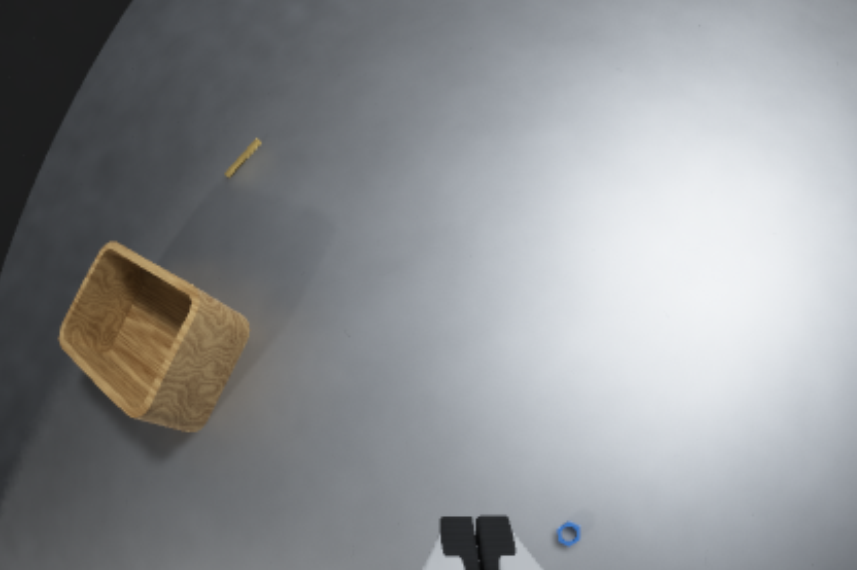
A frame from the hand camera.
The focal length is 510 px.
Compute the distance along the gripper's forward axis from the finger tips to the tray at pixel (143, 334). No need to be exact.
193 millimeters
The gripper must shift which way to line up with the nut, left or right?
Right
lateral delta fingertips to the tray
No need to be exact.
208 millimeters left
If the end effector wanted to touch the spot at pixel (128, 509), how should it shift along each of its own axes? No need to be exact.
203 millimeters left, 93 millimeters down, 140 millimeters forward
Would you say the spot at pixel (649, 239) is left or right of the gripper?
Right
Next target the driver bit: what gripper-frame move gets the fingertips there? No need to be exact.
149 millimeters left, 135 millimeters up, 235 millimeters forward
